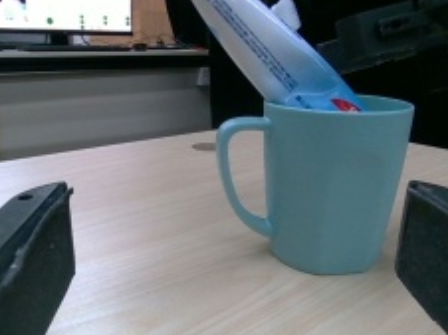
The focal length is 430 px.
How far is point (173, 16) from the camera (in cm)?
218.1
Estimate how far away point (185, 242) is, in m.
0.303
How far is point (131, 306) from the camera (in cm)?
23.0
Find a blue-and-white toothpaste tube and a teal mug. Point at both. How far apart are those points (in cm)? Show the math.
Blue-and-white toothpaste tube: pixel (296, 80), depth ≈ 26.0 cm
Teal mug: pixel (334, 155), depth ≈ 23.8 cm
Offset in the image plane ≈ 4.9 cm
Depth offset = 26.0 − 23.8 = 2.2 cm
Total distance = √(offset in the image plane² + depth offset²) = √(4.9² + 2.2²) = 5.4 cm
